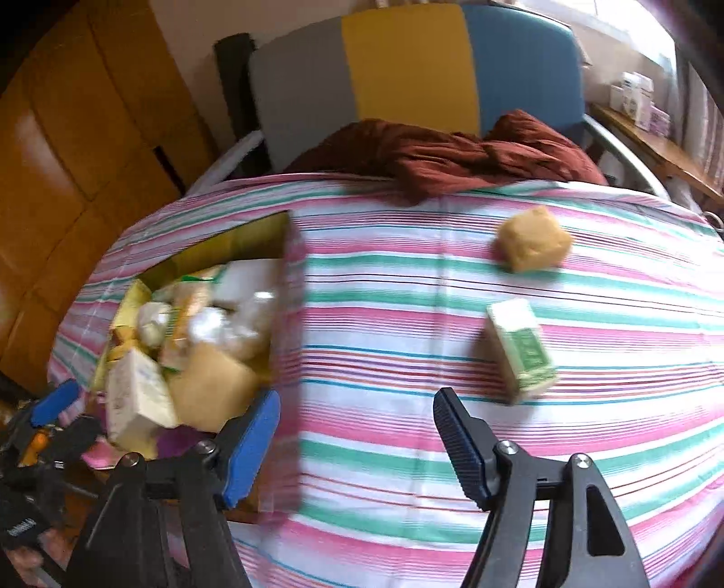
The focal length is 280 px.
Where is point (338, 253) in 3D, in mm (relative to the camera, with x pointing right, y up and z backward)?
(-18, 67, -295)

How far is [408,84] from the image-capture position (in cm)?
60.6

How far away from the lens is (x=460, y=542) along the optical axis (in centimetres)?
12.5

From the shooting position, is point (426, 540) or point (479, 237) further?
point (479, 237)

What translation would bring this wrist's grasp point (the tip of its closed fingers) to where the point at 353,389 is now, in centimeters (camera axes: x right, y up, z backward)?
(-0.3, -1.9, -7.5)

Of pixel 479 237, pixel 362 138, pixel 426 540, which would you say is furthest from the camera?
pixel 362 138

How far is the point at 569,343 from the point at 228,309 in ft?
1.06

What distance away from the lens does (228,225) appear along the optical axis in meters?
0.40

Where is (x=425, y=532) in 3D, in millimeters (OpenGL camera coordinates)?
(44, -139, -134)

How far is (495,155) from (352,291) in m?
0.27

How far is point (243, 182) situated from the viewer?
482 millimetres

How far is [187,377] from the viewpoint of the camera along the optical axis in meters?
0.16

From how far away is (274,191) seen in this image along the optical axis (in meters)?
0.42

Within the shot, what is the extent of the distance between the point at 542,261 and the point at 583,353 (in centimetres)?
9.5

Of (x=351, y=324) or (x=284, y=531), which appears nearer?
(x=284, y=531)

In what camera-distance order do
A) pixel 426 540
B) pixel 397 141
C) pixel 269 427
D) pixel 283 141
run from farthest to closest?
pixel 283 141 > pixel 397 141 > pixel 426 540 > pixel 269 427

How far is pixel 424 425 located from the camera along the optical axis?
0.583ft

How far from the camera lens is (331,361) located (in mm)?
222

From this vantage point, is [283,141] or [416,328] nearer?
[416,328]

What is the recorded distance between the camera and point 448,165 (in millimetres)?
297

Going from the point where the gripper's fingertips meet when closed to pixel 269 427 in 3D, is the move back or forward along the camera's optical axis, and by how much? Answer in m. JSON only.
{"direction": "back", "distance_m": 0.030}

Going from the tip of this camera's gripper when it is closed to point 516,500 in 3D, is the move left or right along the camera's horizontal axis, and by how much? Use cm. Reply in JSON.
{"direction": "right", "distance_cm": 3.9}

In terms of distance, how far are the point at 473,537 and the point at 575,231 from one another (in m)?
0.33

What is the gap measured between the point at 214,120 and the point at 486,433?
5.329 ft

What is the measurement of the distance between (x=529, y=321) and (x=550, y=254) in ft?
0.31

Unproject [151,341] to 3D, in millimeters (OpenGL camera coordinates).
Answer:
(-235, -29, -258)

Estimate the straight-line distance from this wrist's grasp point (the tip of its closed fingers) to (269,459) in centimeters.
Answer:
6.8
